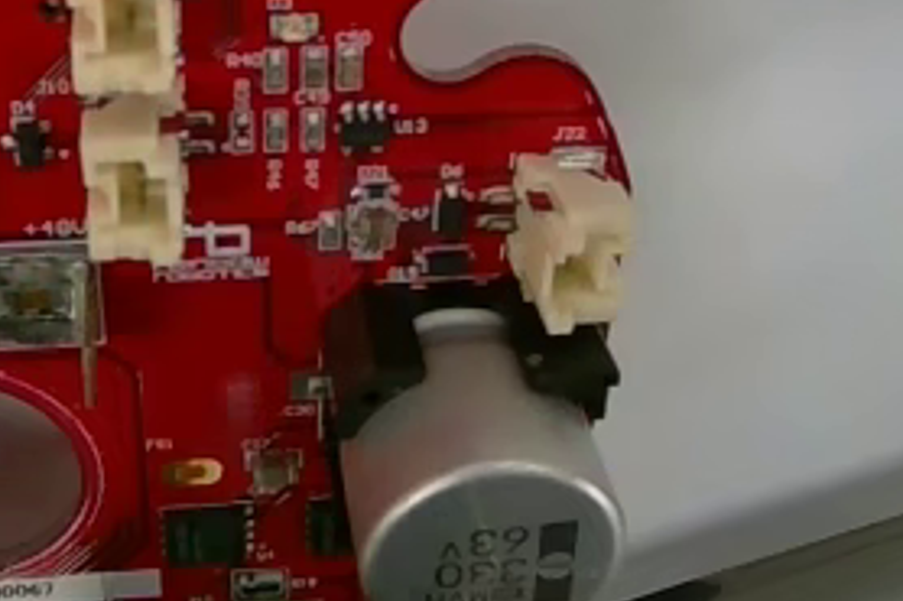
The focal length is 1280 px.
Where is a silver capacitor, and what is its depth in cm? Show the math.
Location: (469, 501)
Endpoints: (353, 521), (589, 437)
Size in the image = sqrt((589 - 353)**2 + (521 - 437)**2) = 251 px
Physical size ~ 1.6 cm
Distance = focal length * physical size / size in the image = 1280 * 1.6 / 251 = 8.2 cm
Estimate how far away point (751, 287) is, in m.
0.108
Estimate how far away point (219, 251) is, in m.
0.086
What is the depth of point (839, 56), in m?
0.099
